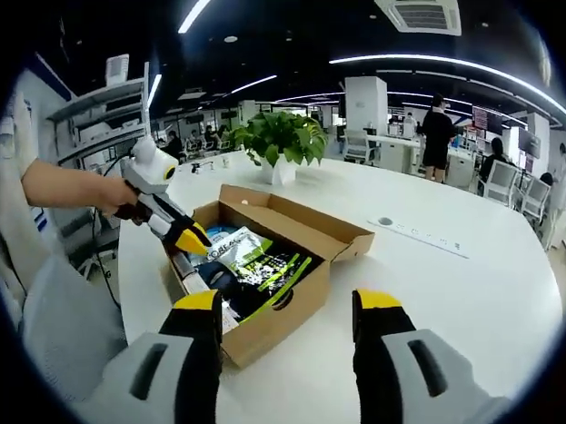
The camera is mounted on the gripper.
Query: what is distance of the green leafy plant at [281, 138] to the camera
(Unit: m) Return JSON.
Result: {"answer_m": 0.64}
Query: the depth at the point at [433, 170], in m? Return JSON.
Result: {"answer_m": 1.94}
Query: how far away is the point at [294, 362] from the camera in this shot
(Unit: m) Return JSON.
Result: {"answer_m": 0.18}
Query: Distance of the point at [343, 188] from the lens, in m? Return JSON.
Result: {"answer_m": 0.69}
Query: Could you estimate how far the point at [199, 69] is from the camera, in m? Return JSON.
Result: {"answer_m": 3.32}
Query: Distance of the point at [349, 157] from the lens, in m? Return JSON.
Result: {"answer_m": 3.22}
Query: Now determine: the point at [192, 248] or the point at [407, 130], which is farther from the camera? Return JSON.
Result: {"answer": "point at [407, 130]"}
